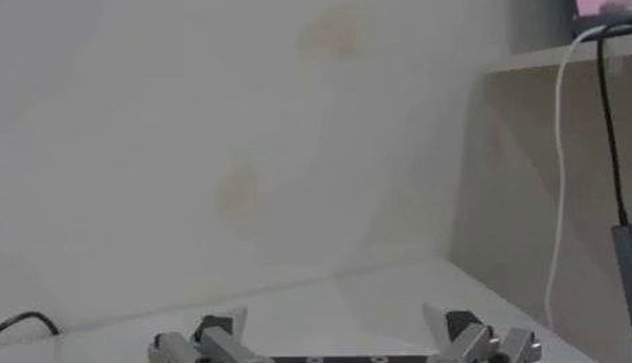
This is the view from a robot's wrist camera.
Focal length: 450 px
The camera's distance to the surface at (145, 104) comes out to 544 mm.
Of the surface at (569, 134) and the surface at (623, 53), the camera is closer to the surface at (623, 53).
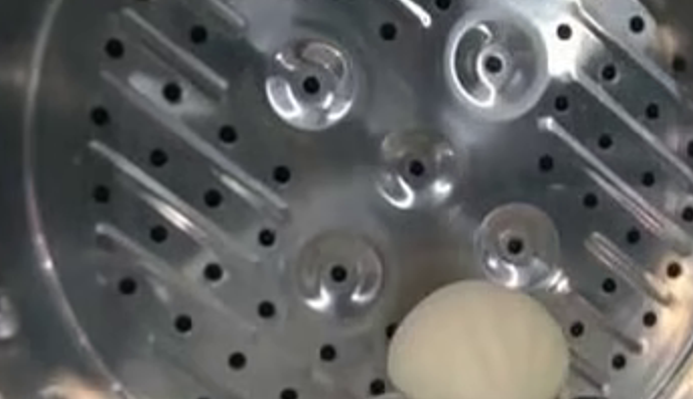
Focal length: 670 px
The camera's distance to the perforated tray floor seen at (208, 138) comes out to 269 mm.
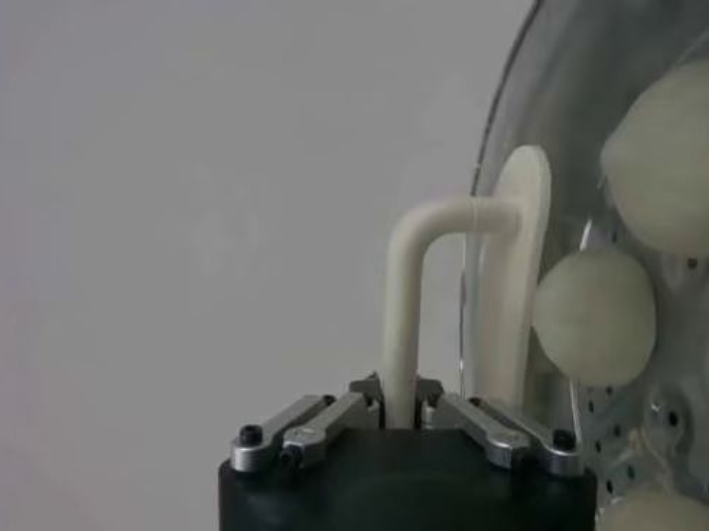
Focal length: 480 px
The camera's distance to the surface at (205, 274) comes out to 523 mm.
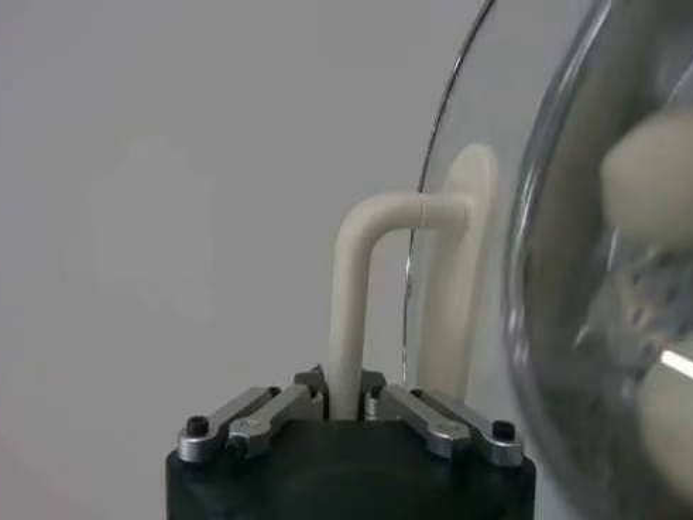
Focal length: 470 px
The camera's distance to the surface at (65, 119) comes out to 483 mm.
